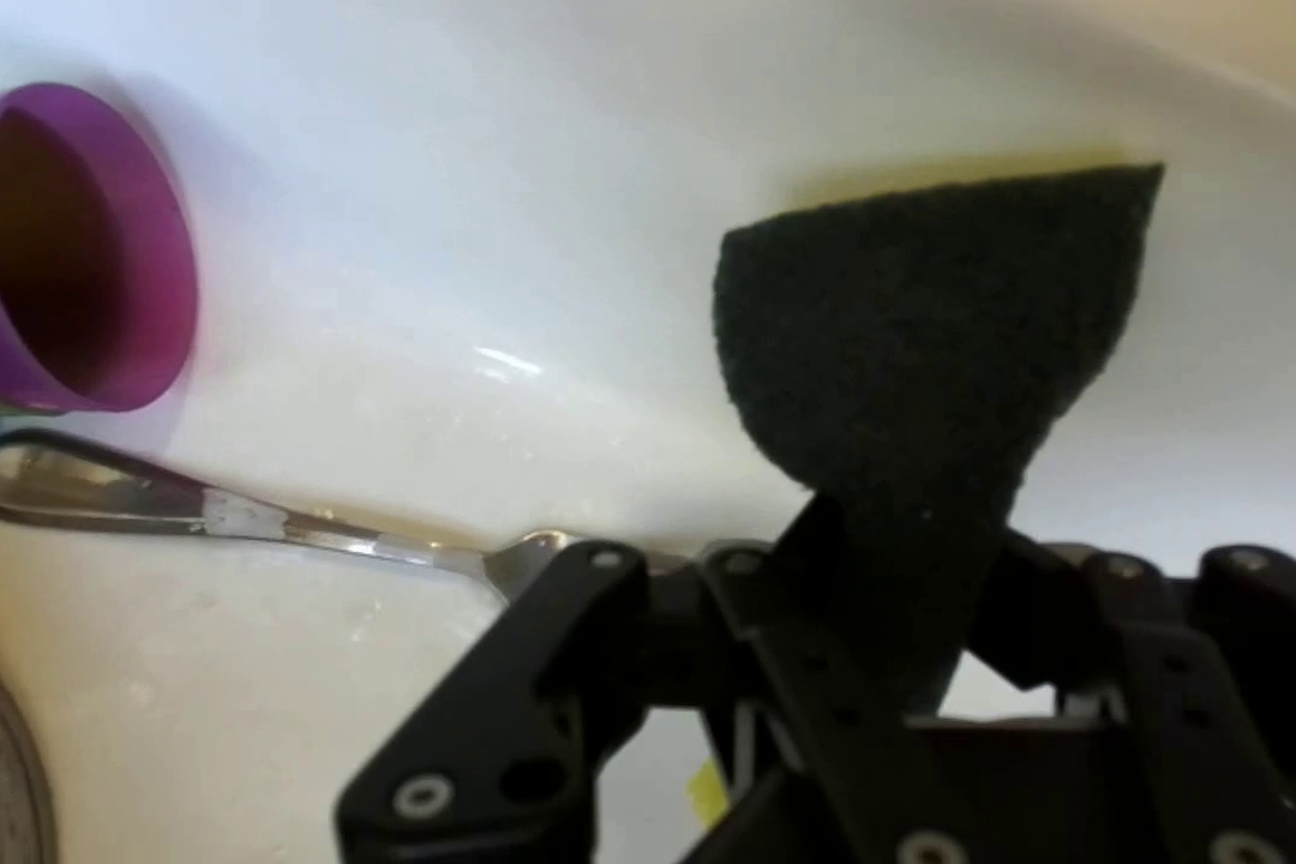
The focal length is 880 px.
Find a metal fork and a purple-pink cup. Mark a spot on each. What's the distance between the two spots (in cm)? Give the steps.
Metal fork: pixel (329, 533), depth ≈ 23.9 cm
Purple-pink cup: pixel (162, 289), depth ≈ 24.0 cm
Difference across the image ≈ 8.1 cm
Depth difference = 24.0 − 23.9 = 0.1 cm
Total distance = √(difference across the image² + depth difference²) = √(8.1² + 0.1²) = 8.1 cm
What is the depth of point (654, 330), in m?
0.257
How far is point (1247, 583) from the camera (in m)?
0.118
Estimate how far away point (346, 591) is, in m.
0.238
